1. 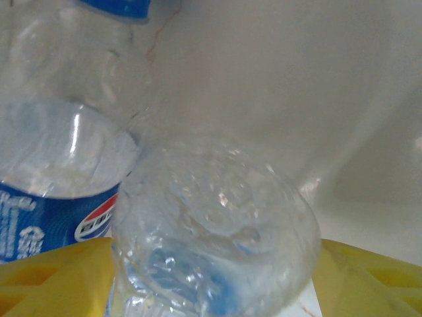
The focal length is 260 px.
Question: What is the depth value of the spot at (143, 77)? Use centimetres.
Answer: About 10.5 cm

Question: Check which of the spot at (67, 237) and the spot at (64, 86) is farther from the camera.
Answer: The spot at (64, 86)

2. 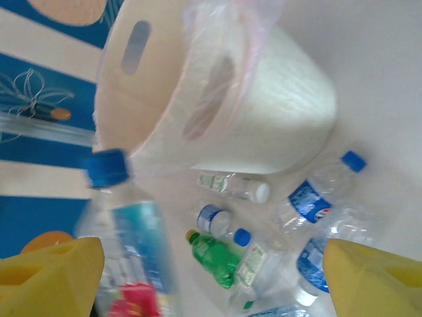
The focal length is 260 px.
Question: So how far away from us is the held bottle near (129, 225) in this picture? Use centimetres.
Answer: About 17.1 cm

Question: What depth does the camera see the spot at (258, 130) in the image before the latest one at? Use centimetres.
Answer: About 9.7 cm

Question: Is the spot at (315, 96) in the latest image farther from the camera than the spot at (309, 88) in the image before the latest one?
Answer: Yes

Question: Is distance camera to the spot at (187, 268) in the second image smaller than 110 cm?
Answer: Yes

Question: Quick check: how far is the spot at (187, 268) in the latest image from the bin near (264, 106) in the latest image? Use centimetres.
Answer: About 49.5 cm

